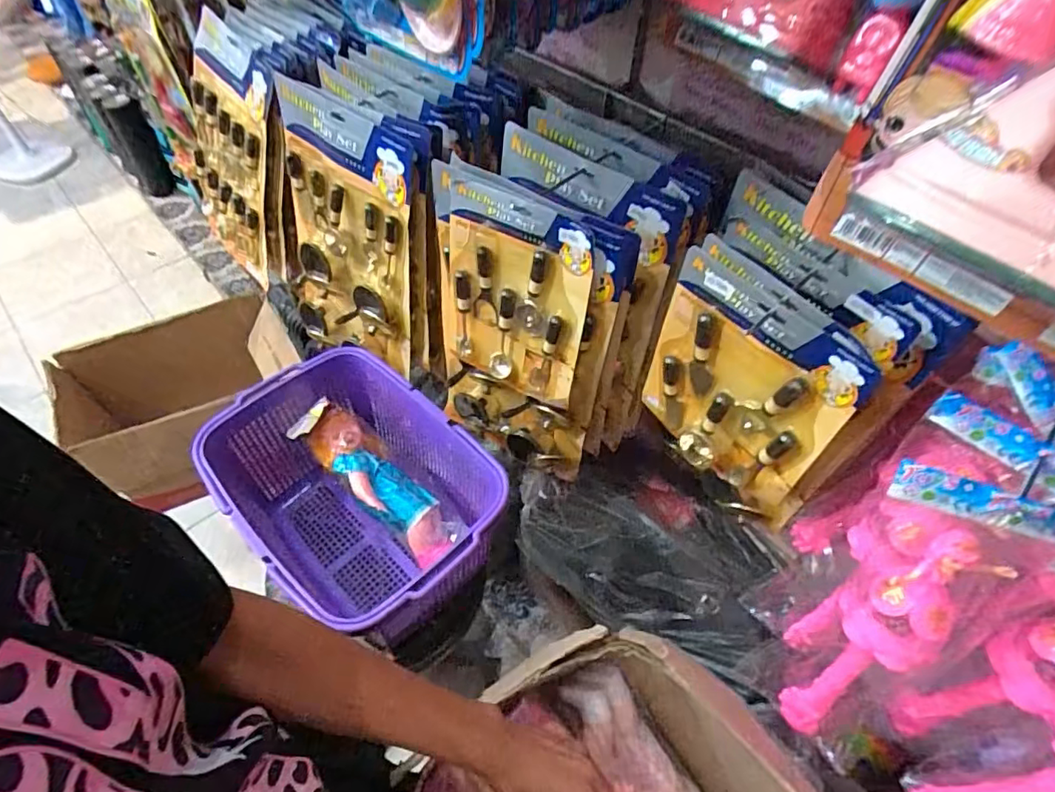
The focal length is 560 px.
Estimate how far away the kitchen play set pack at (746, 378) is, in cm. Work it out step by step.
Opposite edges: (681, 263), (872, 394)
Real span ≈ 25.6 cm
Span in pixels = √((872 − 681)² + (394 − 263)²) = 232 px
Depth = focal length × real span / span in pixels = 560 × 25.6 / 232 = 61.8 cm
